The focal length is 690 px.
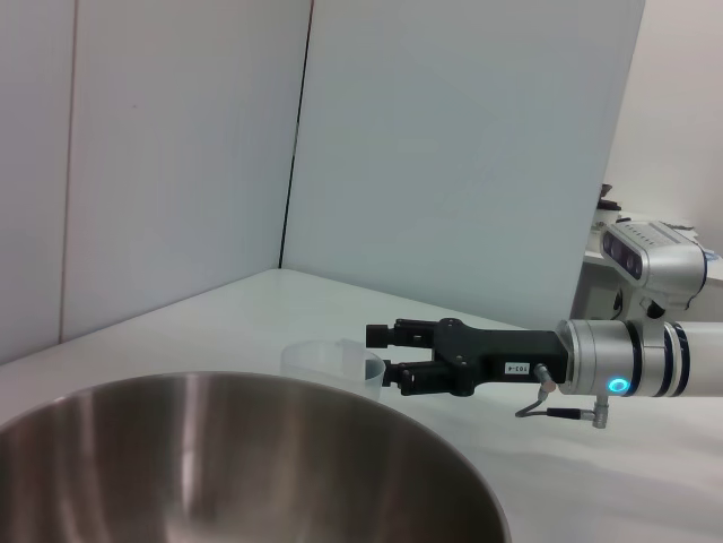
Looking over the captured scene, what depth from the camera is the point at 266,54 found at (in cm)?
81.0

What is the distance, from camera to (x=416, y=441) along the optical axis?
362 millimetres

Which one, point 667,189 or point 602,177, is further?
point 667,189

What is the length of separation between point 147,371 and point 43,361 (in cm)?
8.2

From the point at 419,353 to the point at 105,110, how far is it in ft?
1.253

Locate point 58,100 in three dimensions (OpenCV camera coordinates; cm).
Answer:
(-22.8, -13.5, 53.7)

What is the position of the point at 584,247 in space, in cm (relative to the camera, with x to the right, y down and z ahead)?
(28.9, -3.4, 86.8)

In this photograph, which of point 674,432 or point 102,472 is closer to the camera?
point 102,472

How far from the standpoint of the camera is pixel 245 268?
896 mm

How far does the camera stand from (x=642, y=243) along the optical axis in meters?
0.446

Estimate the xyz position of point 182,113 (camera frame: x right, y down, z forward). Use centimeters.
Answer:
(-17.1, -16.0, 68.9)

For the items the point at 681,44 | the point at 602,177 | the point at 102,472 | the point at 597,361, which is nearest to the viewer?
the point at 102,472

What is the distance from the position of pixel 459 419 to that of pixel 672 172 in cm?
228.5

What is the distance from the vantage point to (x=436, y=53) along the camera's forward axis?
866 millimetres

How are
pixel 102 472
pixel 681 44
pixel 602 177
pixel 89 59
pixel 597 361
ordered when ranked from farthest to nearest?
pixel 681 44 > pixel 602 177 > pixel 89 59 > pixel 597 361 > pixel 102 472

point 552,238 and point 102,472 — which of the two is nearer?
point 102,472

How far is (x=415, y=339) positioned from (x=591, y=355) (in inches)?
5.37

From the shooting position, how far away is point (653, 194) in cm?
257.5

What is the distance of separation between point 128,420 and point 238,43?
0.508m

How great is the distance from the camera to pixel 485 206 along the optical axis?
890 mm

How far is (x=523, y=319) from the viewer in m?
0.906

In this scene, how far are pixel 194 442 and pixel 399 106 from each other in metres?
0.617

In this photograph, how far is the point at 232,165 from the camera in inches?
31.50
